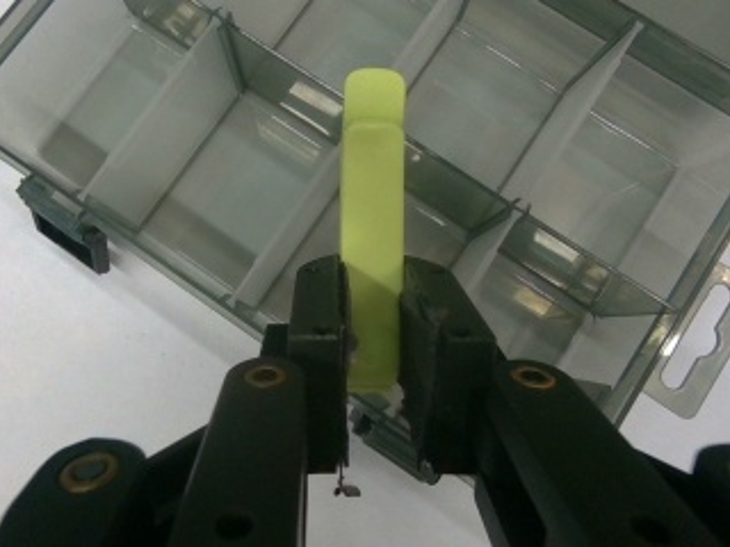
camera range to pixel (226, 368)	16.1 cm
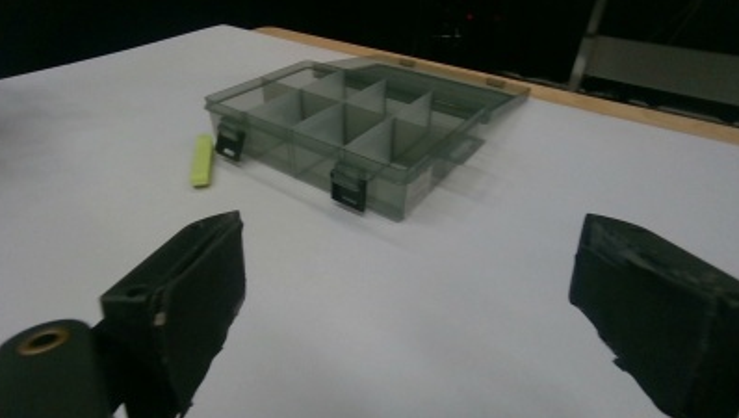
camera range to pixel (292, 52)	55.5 cm
